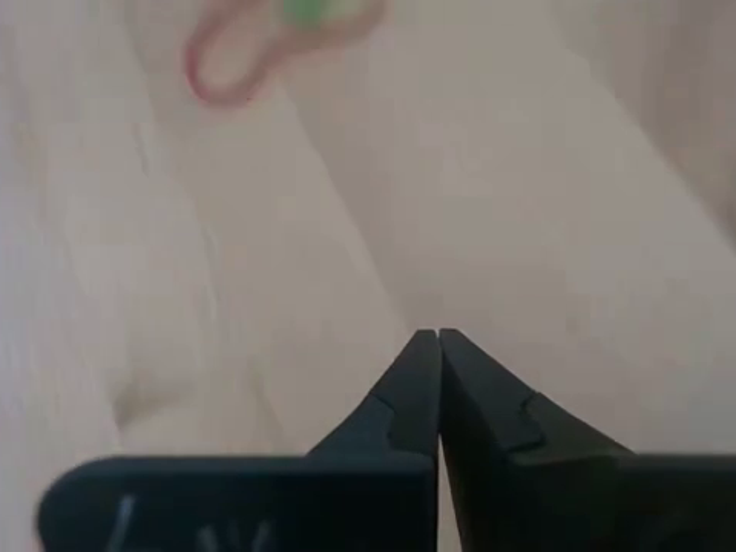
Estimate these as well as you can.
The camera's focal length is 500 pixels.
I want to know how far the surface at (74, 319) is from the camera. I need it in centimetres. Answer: 17.5 cm
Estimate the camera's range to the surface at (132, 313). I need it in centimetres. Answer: 17.1 cm
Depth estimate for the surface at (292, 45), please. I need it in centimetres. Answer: 19.2 cm
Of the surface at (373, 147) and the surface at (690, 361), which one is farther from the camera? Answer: The surface at (373, 147)
